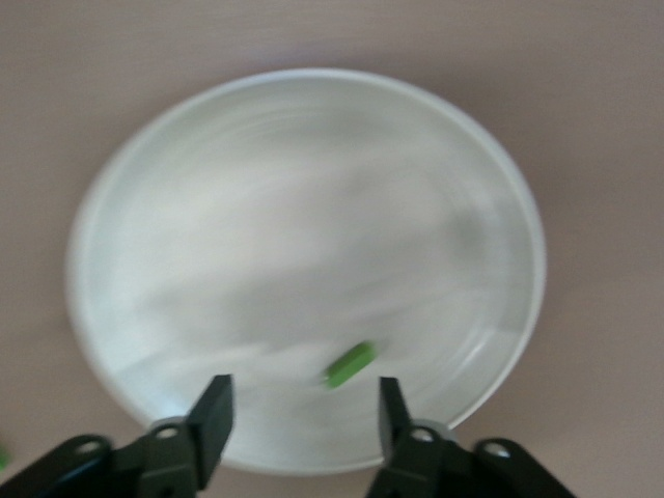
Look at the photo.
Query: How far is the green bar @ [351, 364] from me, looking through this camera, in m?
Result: approx. 0.21 m
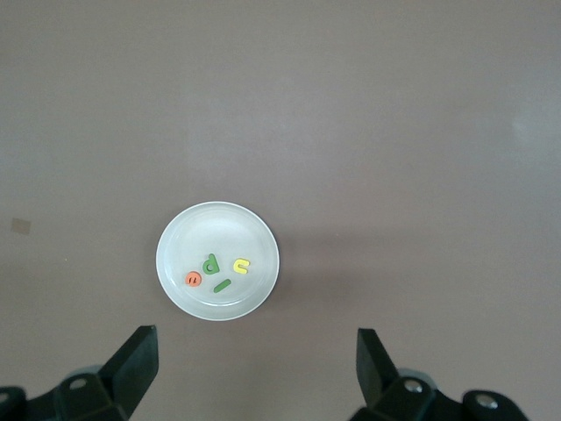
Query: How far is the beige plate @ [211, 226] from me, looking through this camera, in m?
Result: approx. 0.56 m
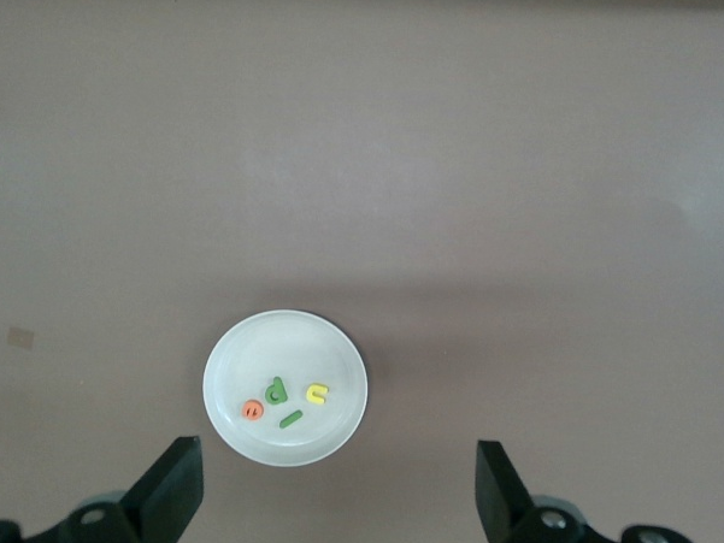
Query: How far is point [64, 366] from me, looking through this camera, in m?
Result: approx. 0.59 m
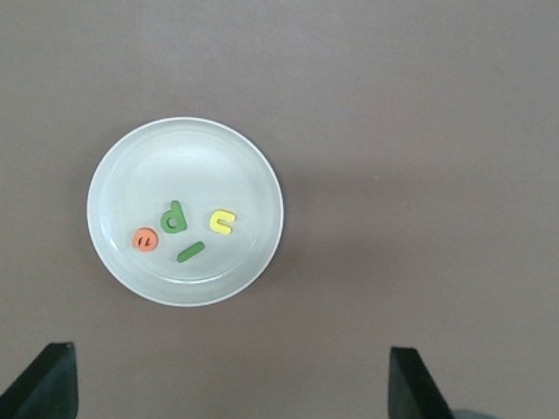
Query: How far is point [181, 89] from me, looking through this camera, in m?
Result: approx. 0.54 m
